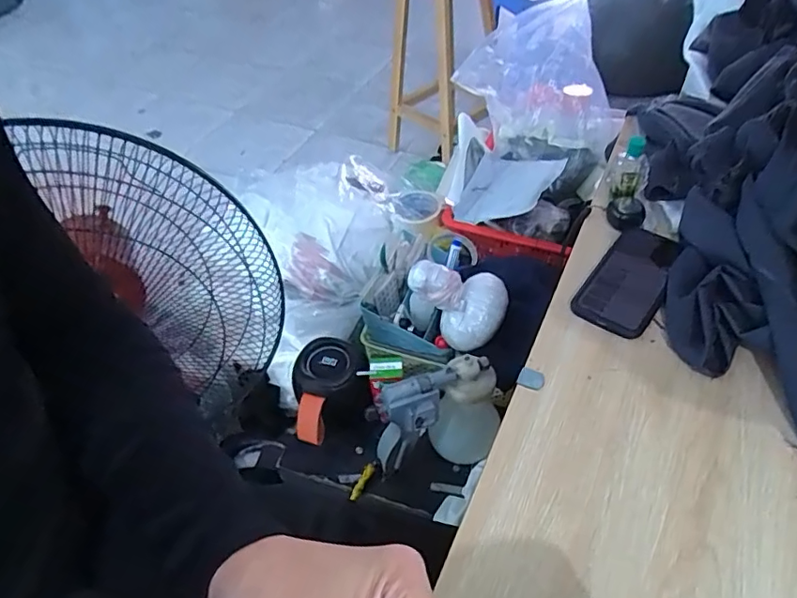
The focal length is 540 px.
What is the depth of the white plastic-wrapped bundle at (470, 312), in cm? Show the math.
Opposite edges: (500, 279), (450, 347)
Physical size parallel to the image plane ≈ 12.7 cm
Apparent size = √((500 − 450)² + (347 − 279)²) = 84 px
Distance from the camera = focal length × physical size / apparent size = 540 × 12.7 / 84 = 81.6 cm
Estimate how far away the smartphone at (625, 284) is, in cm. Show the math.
Opposite edges: (661, 236), (602, 328)
Physical size parallel to the image plane ≈ 11.6 cm
Apparent size = √((661 − 602)² + (328 − 236)²) = 109 px
Distance from the camera = focal length × physical size / apparent size = 540 × 11.6 / 109 = 57.5 cm
